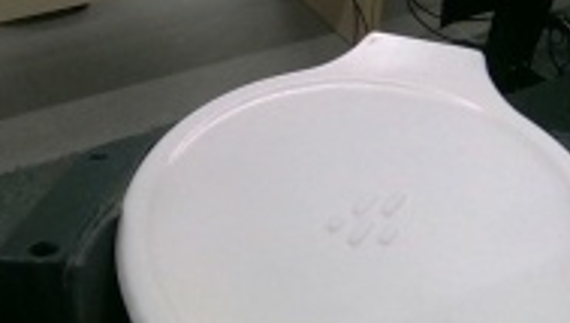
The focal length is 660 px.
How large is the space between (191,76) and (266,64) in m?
0.225

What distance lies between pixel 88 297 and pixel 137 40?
2036 millimetres

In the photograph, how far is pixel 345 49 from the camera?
2.000 meters

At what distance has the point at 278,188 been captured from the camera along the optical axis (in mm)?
86

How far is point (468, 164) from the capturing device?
0.090 m

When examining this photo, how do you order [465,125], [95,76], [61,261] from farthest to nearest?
1. [95,76]
2. [465,125]
3. [61,261]

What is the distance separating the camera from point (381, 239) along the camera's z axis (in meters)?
0.081

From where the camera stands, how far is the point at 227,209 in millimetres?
83

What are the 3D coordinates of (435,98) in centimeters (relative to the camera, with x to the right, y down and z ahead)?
(2.3, -1.0, 10.2)

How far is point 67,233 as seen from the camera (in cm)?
7.8

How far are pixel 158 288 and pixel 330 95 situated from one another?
0.139ft

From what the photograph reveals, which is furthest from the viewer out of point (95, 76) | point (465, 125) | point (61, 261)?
point (95, 76)

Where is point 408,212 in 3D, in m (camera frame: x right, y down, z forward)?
(0.016, 0.006, 0.084)

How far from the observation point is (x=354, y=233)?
8.1 centimetres

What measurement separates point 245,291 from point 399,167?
0.093ft

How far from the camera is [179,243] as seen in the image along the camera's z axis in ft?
0.259

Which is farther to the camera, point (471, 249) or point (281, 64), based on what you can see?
point (281, 64)

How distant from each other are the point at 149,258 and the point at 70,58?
1.989m

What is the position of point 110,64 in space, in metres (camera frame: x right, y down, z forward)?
(-0.513, -0.284, 1.916)

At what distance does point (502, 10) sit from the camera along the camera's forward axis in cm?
162.1

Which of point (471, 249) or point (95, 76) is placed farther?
point (95, 76)

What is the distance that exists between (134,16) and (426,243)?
2.170 metres
